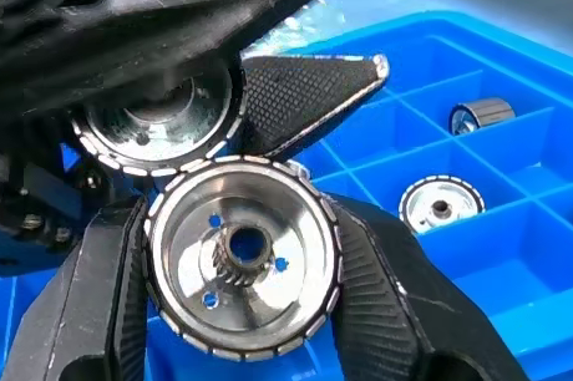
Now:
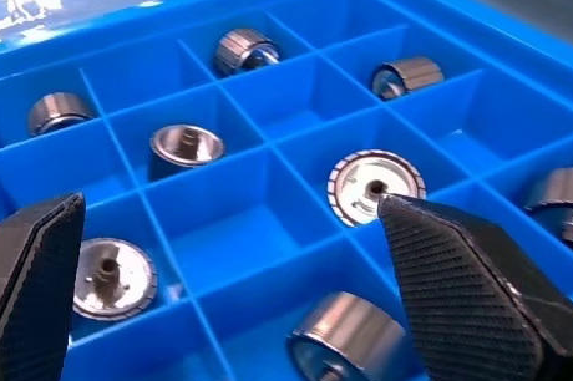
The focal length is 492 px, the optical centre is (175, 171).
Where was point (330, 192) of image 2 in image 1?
[400, 210]
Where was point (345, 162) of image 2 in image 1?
[414, 186]
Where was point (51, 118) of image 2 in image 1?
hidden
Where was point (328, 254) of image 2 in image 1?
hidden
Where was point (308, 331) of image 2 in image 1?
hidden
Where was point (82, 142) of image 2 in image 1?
hidden
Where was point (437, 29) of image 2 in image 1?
[511, 73]
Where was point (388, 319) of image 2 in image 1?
hidden
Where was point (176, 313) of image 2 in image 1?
hidden
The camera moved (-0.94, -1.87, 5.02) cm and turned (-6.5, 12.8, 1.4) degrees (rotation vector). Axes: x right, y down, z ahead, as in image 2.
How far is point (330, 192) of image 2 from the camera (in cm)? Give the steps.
Same point in image 1: (400, 210)
Lens distortion: small
Without the rotation = (400, 210) rotated by (6.5, -12.8, -1.4) degrees = (277, 149)
Parallax in x = 277 − 330 = -53 px
Pixels from centre = 277 − 175 = 102 px
Depth = (focal length × move right − pixels from centre × move ahead) ÷ parallax = (492 × (-0.94) − 102 × 5.02) ÷ (-53) = (-462.48 − 512.04) ÷ (-53) = -974.52 ÷ (-53) = 18.4 cm
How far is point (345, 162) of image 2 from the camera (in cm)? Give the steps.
Same point in image 1: (414, 186)
Lens distortion: small
Without the rotation = (414, 186) rotated by (6.5, -12.8, -1.4) degrees = (290, 127)
Parallax in x = 290 − 345 = -55 px
Pixels from centre = 290 − 175 = 115 px
Depth = (focal length × move right − pixels from centre × move ahead) ÷ parallax = (492 × (-0.94) − 115 × 5.02) ÷ (-55) = (-462.48 − 577.3) ÷ (-55) = -1039.78 ÷ (-55) = 18.9 cm
